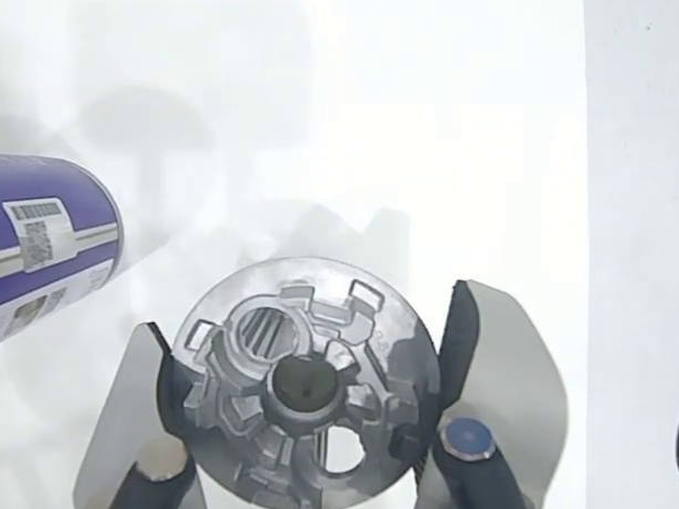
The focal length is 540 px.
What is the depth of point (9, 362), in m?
0.185
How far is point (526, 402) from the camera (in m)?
0.095
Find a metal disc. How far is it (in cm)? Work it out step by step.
Pixel: (257, 362)
Endpoints: (176, 396), (438, 377)
Size in pixels = sqrt((438 - 176)^2 + (396 - 377)^2) = 263 px
True size ≈ 5.2 cm
Distance from the camera = focal length * true size / size in pixels = 540 * 5.2 / 263 = 10.7 cm
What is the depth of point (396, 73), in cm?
15.6
